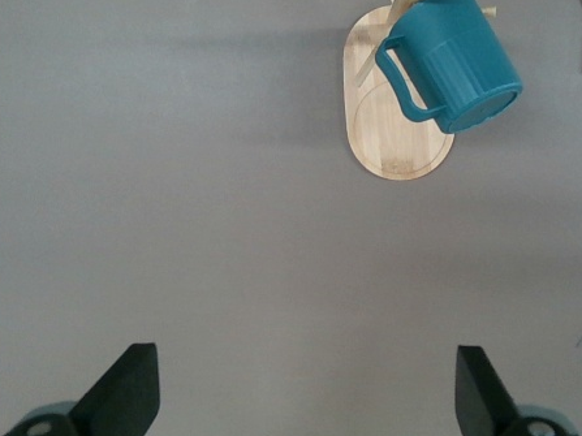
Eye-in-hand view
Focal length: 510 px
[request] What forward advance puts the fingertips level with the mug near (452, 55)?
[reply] about 235 millimeters
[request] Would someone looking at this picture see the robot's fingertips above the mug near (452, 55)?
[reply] no
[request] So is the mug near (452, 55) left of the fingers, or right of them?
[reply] right
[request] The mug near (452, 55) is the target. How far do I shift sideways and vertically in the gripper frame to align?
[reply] 97 millimeters to the right / 142 millimeters up
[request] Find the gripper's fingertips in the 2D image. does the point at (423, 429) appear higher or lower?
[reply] lower
